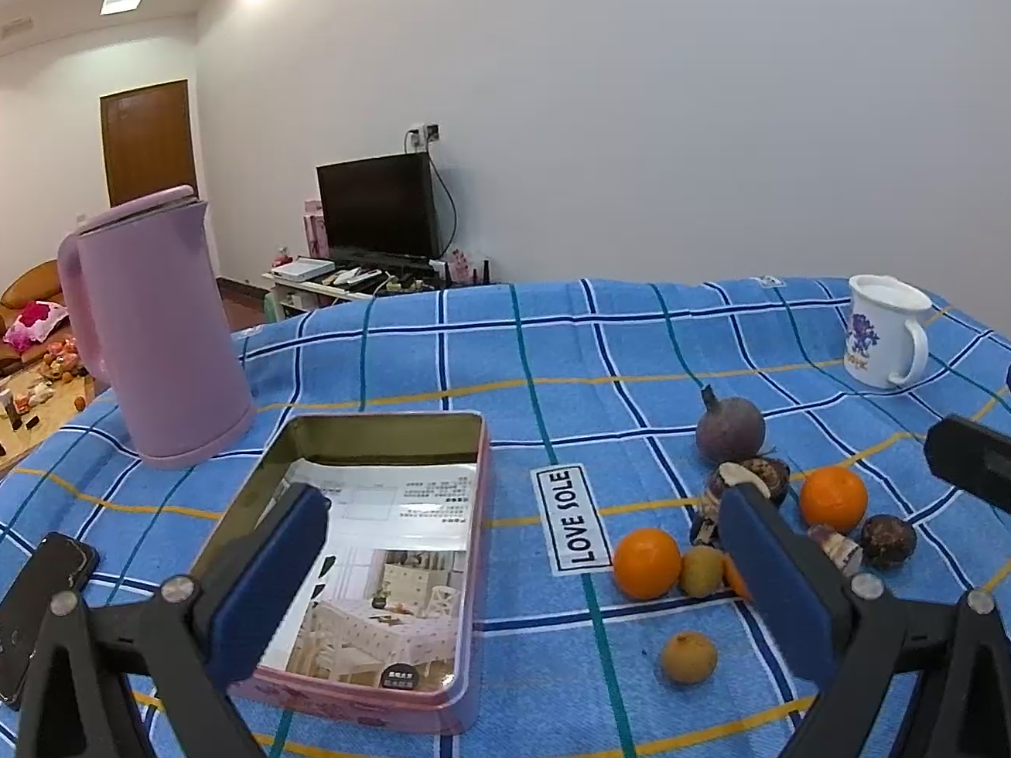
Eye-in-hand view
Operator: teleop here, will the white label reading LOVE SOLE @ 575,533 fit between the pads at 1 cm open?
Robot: no
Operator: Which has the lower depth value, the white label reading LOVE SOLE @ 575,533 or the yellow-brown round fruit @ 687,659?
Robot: yellow-brown round fruit
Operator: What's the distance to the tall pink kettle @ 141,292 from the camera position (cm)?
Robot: 28.1
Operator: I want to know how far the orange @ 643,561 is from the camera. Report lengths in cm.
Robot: 21.7
